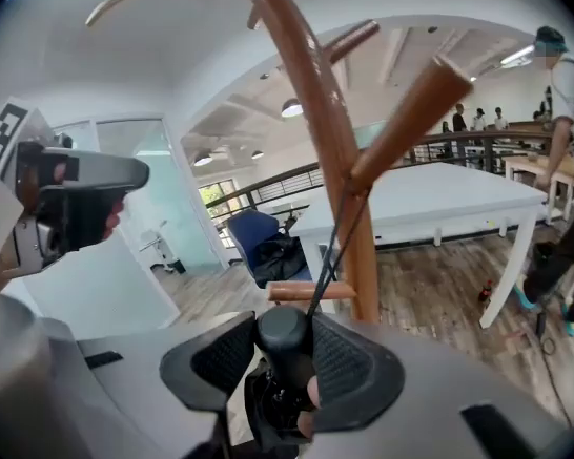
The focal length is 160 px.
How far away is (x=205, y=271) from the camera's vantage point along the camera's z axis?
2.46 meters

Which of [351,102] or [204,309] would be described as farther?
[351,102]

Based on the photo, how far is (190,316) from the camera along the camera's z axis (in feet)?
4.77

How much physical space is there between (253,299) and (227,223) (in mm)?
900

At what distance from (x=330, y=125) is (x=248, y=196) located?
1874 mm

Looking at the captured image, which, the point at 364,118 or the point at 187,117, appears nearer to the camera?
the point at 187,117

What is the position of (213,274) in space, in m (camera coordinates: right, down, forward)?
(-1.112, 0.686, 2.235)

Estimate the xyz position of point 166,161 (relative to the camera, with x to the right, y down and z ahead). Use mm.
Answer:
(-1587, -921, 1718)

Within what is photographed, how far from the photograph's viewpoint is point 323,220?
1.865ft

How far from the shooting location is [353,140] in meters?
0.11

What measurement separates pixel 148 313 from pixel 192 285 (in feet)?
2.96

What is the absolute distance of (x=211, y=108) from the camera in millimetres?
1621

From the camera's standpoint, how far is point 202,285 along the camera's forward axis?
2.06 meters

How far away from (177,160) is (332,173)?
2337 mm

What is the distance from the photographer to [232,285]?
182.2 centimetres

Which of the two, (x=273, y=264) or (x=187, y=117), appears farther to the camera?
(x=187, y=117)

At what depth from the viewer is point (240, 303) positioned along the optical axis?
1.47m

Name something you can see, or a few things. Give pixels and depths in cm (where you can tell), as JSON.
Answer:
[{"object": "black umbrella handle", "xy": [283, 337], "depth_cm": 8.0}, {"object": "slanted peg", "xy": [407, 120]}]
